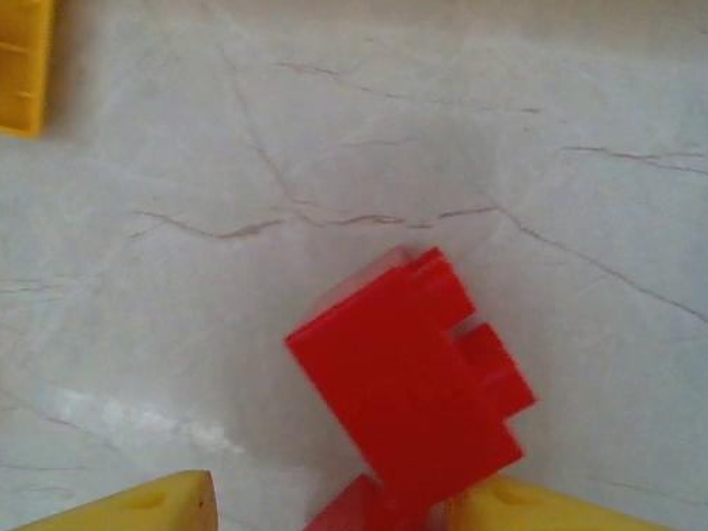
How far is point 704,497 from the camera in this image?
0.105m

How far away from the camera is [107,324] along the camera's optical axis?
113 millimetres

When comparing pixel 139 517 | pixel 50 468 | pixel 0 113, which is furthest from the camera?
pixel 50 468

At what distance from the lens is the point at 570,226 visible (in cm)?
10.1

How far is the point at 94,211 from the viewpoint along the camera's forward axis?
110 millimetres

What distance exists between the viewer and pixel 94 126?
4.22 inches

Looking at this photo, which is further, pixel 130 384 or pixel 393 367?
pixel 130 384

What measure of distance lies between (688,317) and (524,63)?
0.053 m

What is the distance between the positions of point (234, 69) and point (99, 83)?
0.089ft

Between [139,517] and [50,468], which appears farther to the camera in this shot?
[50,468]

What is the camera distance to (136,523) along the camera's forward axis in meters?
0.069

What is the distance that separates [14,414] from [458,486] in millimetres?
98

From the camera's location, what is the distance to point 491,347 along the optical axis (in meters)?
0.090

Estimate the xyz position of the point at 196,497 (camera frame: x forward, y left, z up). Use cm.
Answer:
(7.8, 2.3, -3.3)

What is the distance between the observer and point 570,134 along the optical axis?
0.099m

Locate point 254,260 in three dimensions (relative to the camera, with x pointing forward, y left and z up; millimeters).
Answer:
(108, 19, 1)

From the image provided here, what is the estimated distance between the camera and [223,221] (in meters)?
0.107

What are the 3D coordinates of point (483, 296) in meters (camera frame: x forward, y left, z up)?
(0.104, -0.024, -0.006)

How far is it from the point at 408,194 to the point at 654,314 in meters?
0.048

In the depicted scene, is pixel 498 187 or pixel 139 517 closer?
pixel 139 517

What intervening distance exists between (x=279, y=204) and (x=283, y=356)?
0.030 metres

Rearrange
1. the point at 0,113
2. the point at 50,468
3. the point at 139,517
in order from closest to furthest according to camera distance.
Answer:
the point at 139,517
the point at 0,113
the point at 50,468
